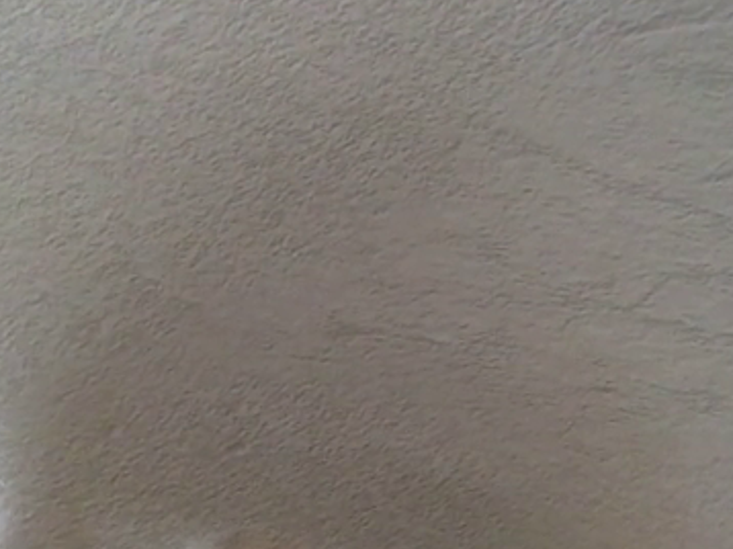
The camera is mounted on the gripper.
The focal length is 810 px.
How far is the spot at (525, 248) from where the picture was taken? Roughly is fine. Approximately 9 centimeters.
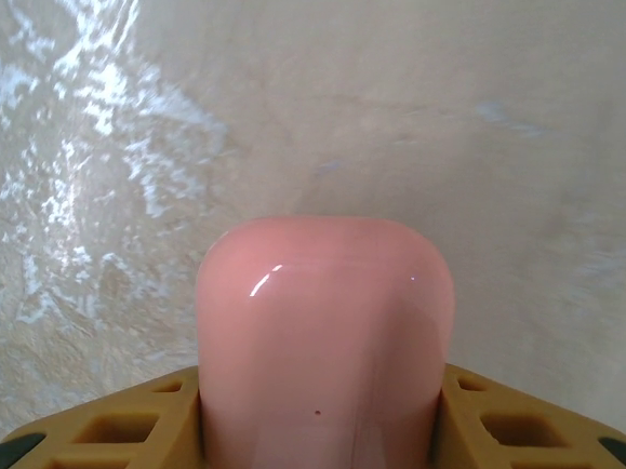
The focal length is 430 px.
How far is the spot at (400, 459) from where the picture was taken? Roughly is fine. Approximately 7 centimeters.
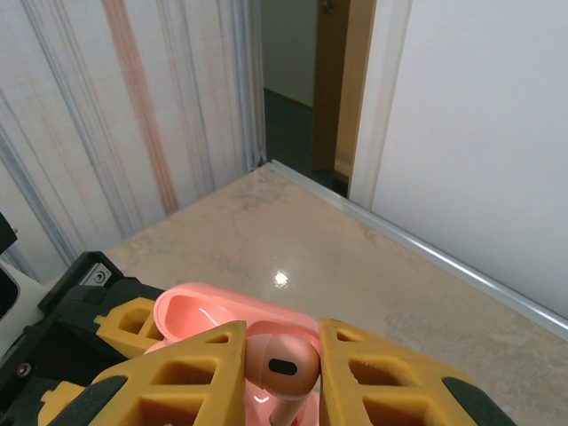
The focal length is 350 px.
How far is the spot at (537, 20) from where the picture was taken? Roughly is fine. Approximately 44 centimeters.
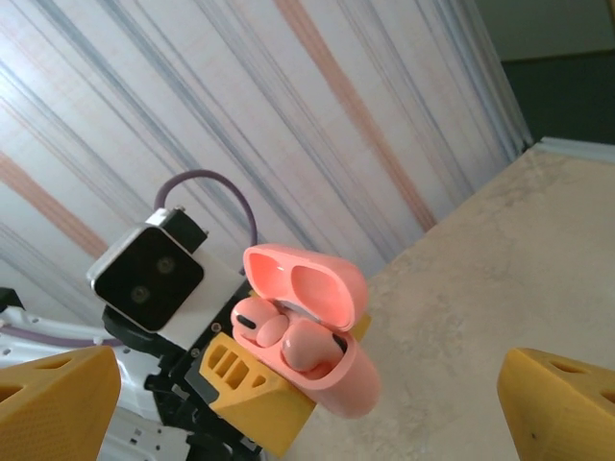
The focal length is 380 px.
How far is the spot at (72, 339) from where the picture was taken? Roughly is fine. Approximately 33 centimeters.
